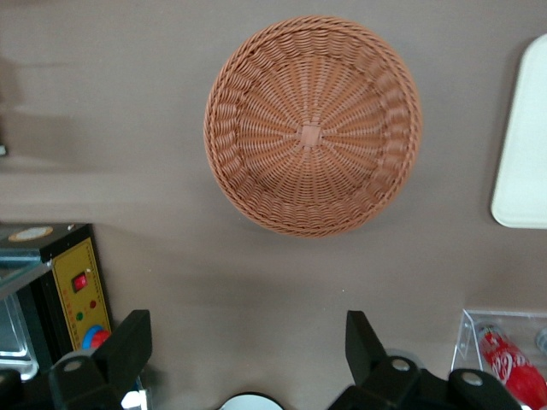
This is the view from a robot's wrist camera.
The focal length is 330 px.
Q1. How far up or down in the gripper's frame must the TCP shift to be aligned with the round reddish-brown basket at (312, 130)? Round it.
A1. 0.11 m up

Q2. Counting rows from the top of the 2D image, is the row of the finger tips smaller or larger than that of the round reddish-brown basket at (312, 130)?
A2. larger

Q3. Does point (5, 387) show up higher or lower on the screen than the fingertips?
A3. lower

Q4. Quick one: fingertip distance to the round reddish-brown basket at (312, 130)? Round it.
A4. ~0.37 m

